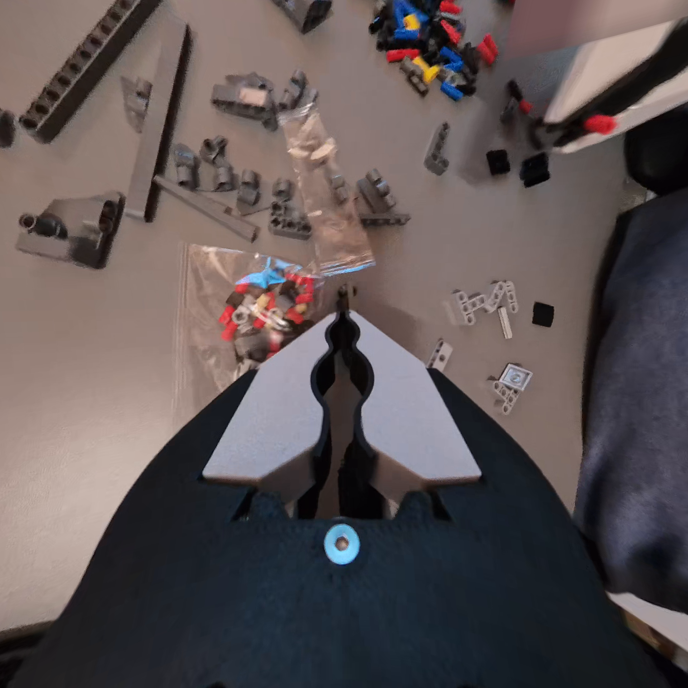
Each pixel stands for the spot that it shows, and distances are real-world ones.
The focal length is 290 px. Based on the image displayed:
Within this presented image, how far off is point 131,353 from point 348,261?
12.0cm

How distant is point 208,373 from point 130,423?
3.9 centimetres

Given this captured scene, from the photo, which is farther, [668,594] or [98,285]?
[668,594]

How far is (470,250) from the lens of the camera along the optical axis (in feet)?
0.670

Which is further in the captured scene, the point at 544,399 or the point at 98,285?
the point at 544,399

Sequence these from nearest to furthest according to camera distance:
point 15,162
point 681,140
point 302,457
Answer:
point 302,457 < point 15,162 < point 681,140

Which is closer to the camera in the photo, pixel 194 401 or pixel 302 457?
pixel 302 457

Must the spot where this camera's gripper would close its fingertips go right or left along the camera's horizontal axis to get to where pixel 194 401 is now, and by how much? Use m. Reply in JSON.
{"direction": "left", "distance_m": 0.073}

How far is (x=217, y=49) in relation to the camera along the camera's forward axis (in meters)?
0.151

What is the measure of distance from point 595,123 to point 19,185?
0.226 metres

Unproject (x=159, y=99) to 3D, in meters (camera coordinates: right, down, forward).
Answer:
(-0.086, -0.114, 0.134)

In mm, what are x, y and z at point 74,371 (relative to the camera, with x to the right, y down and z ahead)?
(-118, 12, 126)

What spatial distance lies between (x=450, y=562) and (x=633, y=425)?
0.835 ft

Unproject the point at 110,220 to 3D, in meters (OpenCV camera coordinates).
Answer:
(-0.104, -0.055, 0.128)

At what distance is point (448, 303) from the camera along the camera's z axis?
0.643 ft

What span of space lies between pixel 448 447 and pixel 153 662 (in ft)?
0.203

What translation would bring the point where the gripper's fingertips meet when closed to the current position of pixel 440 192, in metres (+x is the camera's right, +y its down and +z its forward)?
(0.065, -0.088, 0.045)

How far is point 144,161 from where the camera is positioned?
0.132 metres

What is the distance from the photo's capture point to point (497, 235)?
0.213 meters

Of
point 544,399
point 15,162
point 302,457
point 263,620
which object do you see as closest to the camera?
point 263,620

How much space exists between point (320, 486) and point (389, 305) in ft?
0.371

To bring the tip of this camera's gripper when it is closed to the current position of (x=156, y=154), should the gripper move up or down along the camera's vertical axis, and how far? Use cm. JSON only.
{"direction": "up", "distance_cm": 7.2}

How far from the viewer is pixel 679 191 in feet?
0.785

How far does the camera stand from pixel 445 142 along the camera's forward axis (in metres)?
0.191

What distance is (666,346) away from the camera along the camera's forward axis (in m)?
0.198

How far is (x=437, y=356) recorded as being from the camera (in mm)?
184

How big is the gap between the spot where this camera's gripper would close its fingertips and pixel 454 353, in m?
0.090
